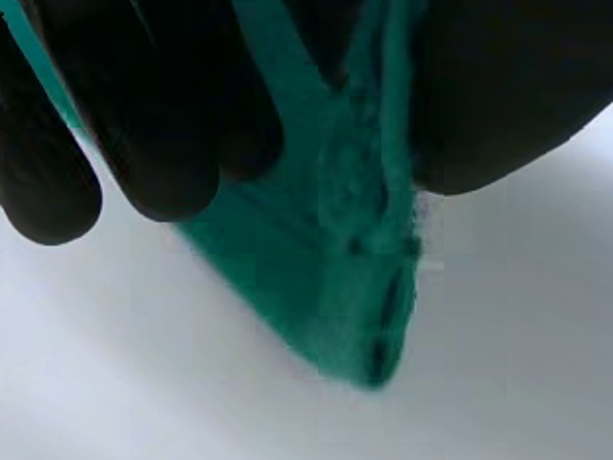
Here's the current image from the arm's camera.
Say how far the surface at (x=95, y=447) is from the surface at (x=331, y=443).
Answer: 3.3 inches
Say how far the surface at (x=14, y=449) is from the surface at (x=472, y=264).
Answer: 6.8 inches
Say how far the surface at (x=187, y=354) is from the surface at (x=466, y=282).
Answer: 3.6 inches
Would the surface at (x=472, y=264) be farther from the viewpoint than the surface at (x=95, y=447)? (Y/N)
Answer: N
Who's farther from the camera here, the surface at (x=14, y=449) or the surface at (x=331, y=443)?
Answer: The surface at (x=14, y=449)
depth of the surface at (x=315, y=417)
Answer: 9.1 inches
